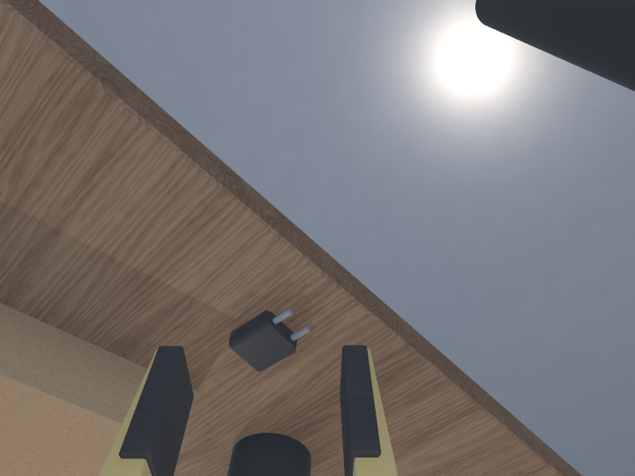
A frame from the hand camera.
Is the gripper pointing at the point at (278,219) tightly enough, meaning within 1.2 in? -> no
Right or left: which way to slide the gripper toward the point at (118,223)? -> left
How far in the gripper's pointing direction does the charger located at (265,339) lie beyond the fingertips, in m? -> 0.148
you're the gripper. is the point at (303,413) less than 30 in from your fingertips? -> yes
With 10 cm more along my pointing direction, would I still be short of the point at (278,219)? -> yes
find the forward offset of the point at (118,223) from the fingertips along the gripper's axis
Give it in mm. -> 173
